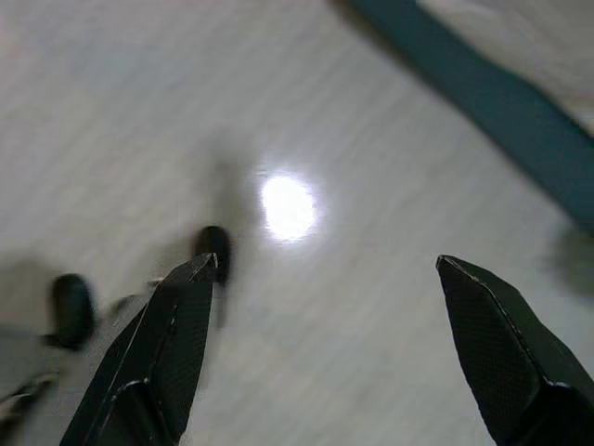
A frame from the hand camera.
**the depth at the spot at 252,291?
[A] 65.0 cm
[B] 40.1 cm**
A

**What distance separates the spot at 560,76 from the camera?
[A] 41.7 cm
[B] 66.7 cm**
A

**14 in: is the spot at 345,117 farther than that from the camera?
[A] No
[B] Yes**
B

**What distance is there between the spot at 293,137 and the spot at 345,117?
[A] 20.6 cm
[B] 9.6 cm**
B

